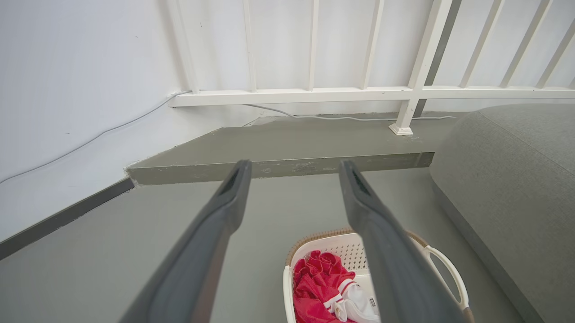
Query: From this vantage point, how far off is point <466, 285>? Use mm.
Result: 468 mm
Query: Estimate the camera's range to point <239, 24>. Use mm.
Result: 781 mm
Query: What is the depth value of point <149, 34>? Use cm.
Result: 58.5 cm
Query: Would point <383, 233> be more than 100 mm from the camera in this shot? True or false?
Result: False
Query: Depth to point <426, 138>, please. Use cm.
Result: 84.7 cm
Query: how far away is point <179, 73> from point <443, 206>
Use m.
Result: 0.883 m
